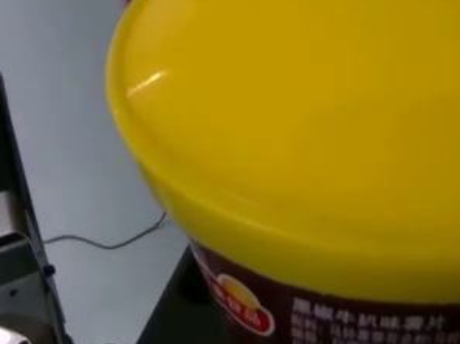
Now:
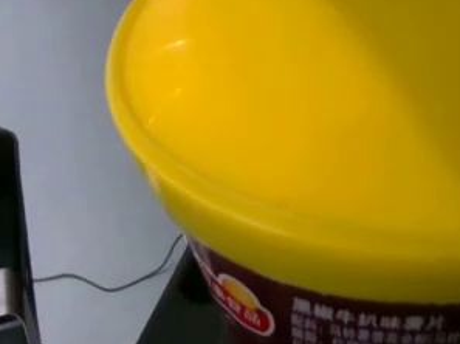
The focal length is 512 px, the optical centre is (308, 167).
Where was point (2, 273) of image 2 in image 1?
[3, 195]
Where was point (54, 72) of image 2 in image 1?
[30, 39]
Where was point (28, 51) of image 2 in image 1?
[0, 21]
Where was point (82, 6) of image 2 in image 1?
out of view
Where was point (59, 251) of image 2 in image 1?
[55, 215]
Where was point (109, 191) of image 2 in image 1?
[99, 153]
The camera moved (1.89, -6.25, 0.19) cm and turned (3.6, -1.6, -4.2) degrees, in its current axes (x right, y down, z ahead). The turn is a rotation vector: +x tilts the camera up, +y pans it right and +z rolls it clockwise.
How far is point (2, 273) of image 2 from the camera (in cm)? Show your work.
In image 1: (3, 195)
Lens distortion: small
Without the rotation = (3, 195) rotated by (-3.6, 1.6, 4.2) degrees = (19, 205)
Parallax in y = 205 - 273 = -68 px
Pixels from centre = 205 - 167 = 38 px
Depth = (focal length * move down - pixels from centre * move ahead) / parallax = (512 * (-6.25) - 38 * 0.19) / (-68) = (-3200 - 7.22) / (-68) = -3207.22 / (-68) = 47.2 cm
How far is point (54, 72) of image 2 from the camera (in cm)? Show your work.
In image 1: (30, 39)
Lens distortion: small
Without the rotation = (30, 39) rotated by (-3.6, 1.6, 4.2) degrees = (61, 55)
Parallax in y = 55 - 72 = -17 px
Pixels from centre = 55 - 167 = -112 px
Depth = (focal length * move down - pixels from centre * move ahead) / parallax = (512 * (-6.25) - (-112) * 0.19) / (-17) = (-3200 - (-21.28)) / (-17) = -3178.72 / (-17) = 187.0 cm
